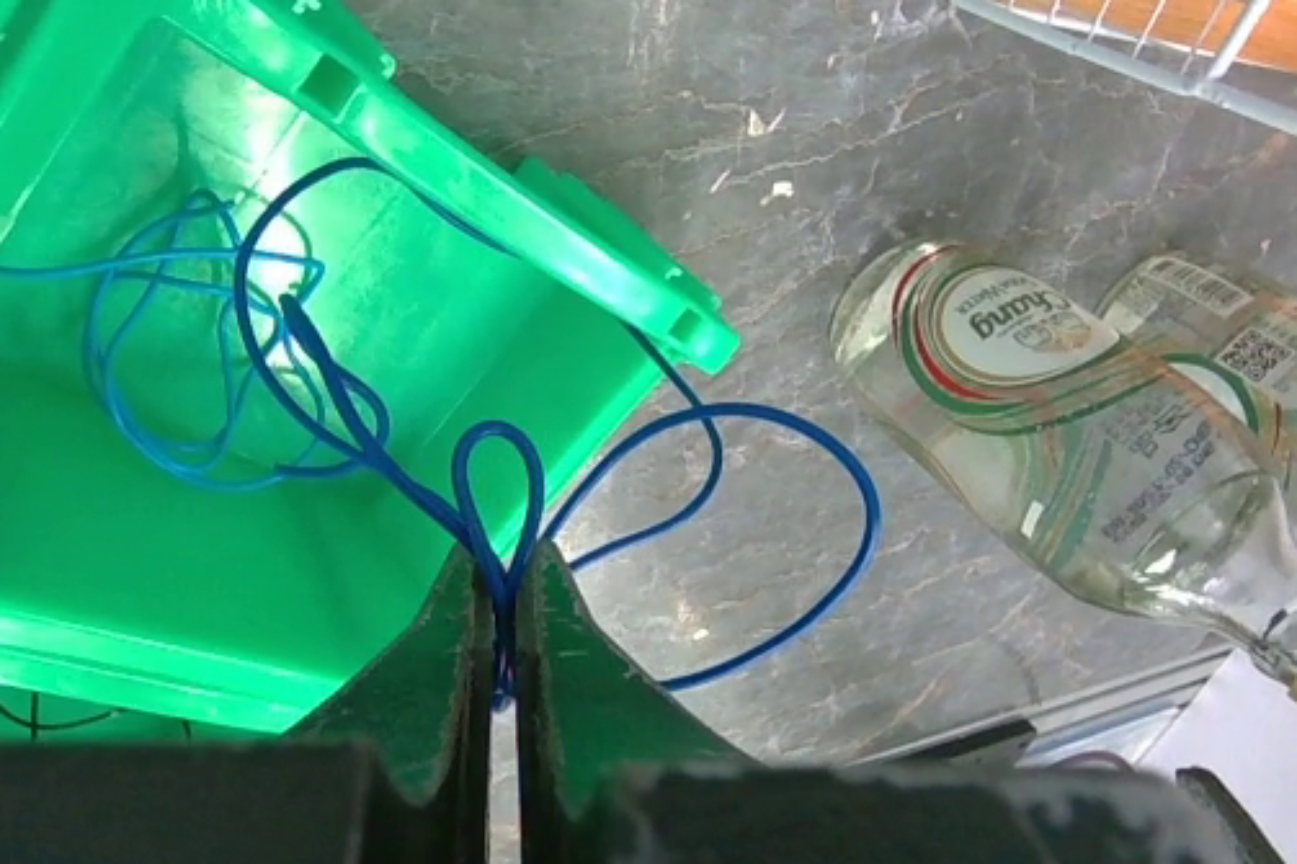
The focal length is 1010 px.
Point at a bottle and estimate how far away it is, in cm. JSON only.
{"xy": [1092, 455], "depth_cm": 25.9}
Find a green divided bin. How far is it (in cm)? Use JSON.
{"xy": [163, 68], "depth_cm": 20.7}
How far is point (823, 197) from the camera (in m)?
0.304
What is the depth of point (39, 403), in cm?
22.4
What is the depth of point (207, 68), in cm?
21.2
